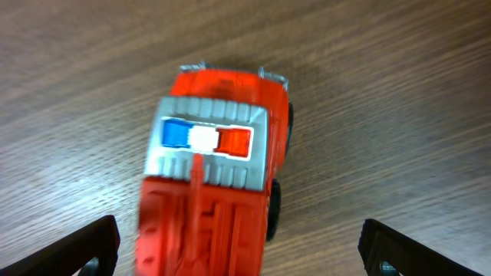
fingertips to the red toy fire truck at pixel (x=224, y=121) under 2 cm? No.
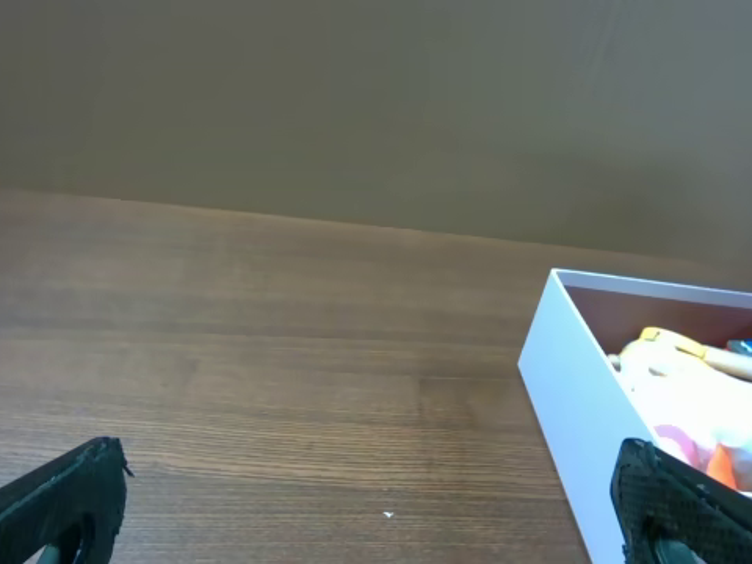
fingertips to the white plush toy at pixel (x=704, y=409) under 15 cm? No.
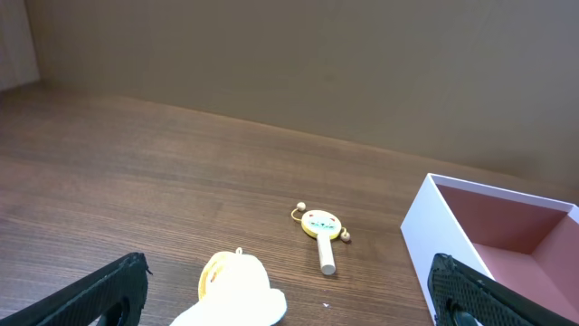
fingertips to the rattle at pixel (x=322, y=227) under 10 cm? No.
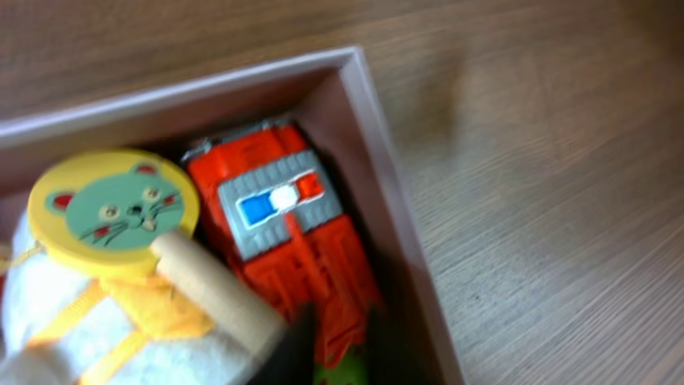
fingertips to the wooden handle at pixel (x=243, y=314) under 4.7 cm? Yes.
